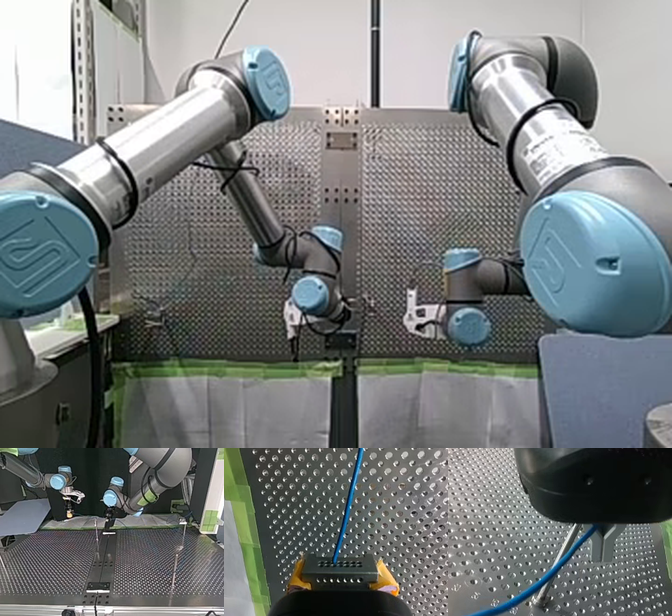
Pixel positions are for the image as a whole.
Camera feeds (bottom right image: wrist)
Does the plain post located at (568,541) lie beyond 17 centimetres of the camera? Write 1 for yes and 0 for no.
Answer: 1
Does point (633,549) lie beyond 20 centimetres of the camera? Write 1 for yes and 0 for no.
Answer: 1
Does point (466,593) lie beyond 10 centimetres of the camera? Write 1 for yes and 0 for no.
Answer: 1
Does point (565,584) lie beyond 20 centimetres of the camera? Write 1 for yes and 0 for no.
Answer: 1
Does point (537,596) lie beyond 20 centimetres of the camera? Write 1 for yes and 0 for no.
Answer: 1
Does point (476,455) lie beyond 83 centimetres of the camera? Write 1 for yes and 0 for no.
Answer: 0
